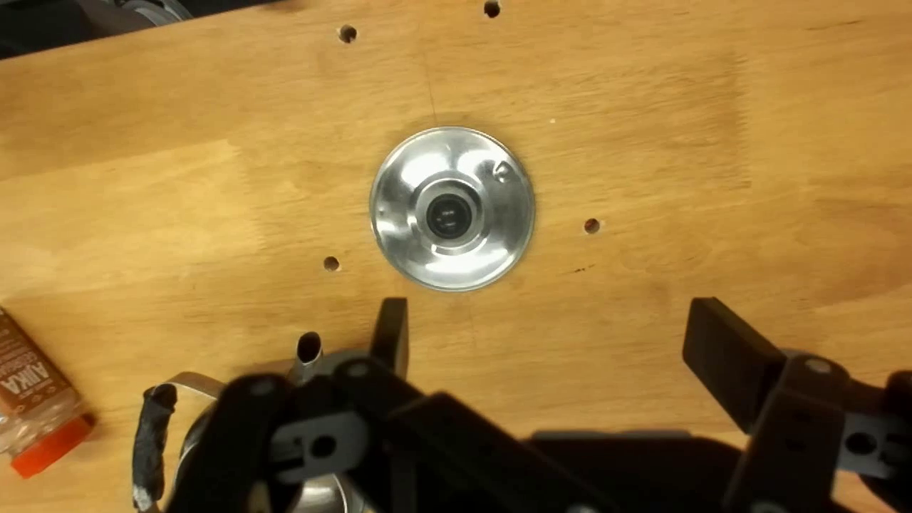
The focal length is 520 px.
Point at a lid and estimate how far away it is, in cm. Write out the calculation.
Pixel: (451, 194)
Endpoints: (370, 208), (534, 208)
Size in pixels = 534 - 370 = 164 px
Actual size: about 9.2 cm
Distance = focal length * actual size / size in pixels = 520 * 9.2 / 164 = 29.2 cm
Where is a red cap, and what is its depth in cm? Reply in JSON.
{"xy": [45, 451], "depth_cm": 32.4}
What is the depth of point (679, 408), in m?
0.319
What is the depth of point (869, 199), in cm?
28.1
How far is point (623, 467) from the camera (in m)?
0.087
